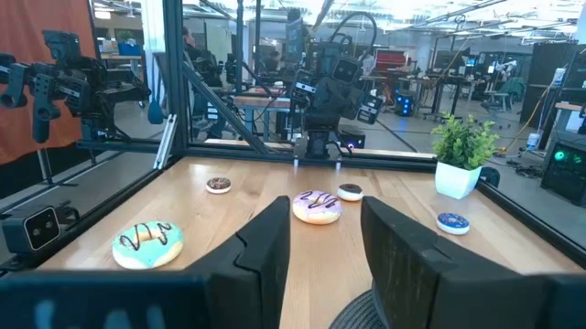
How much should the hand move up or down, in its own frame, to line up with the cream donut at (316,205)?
7.1in down

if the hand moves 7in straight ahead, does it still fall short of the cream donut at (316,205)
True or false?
true

